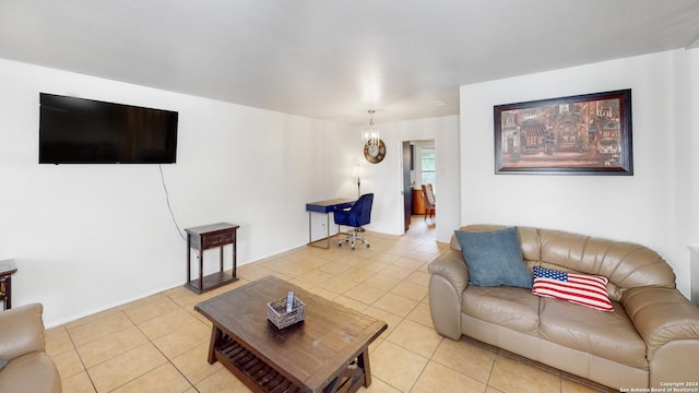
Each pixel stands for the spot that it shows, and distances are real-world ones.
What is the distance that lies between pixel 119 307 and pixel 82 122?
76.1 inches

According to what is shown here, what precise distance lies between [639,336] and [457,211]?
3.49m

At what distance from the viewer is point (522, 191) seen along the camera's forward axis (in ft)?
9.41

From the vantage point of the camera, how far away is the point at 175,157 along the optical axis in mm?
3301

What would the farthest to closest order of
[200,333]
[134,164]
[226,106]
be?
[226,106]
[134,164]
[200,333]

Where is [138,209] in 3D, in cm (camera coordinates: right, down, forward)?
(-241, 14, 310)

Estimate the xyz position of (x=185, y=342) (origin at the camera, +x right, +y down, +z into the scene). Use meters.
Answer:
(-1.41, 1.25, 2.33)

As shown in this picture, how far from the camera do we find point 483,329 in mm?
2113

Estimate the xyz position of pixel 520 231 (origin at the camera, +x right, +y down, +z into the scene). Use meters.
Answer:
(1.65, 0.34, 2.62)

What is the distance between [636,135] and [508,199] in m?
1.11

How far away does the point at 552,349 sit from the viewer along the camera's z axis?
1.84 m

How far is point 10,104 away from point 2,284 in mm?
1527

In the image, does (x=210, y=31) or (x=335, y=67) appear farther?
(x=335, y=67)

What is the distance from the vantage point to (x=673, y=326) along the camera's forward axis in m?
1.52

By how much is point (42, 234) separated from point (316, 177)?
144 inches

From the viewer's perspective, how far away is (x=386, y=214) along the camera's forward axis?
5949mm

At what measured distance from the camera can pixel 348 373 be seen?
1.74 metres

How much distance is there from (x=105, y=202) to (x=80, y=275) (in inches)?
29.8

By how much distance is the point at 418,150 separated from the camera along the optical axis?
8391 mm

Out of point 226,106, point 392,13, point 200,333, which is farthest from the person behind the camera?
point 226,106

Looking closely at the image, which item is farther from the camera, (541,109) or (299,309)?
(541,109)

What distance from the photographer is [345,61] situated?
2424 millimetres

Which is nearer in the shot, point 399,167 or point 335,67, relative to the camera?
point 335,67
